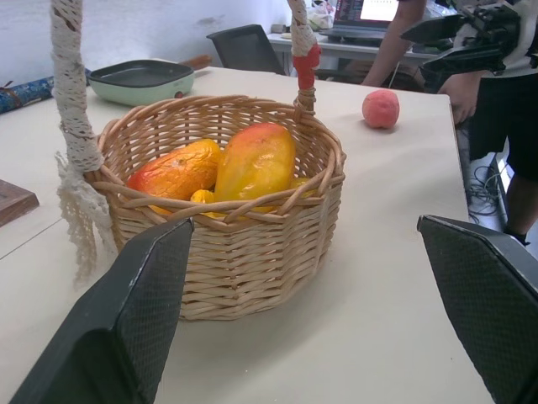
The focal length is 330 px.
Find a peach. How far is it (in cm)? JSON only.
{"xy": [380, 108], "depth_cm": 53.8}
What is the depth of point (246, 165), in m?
0.238
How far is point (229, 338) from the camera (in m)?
0.223
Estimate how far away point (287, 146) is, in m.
0.264
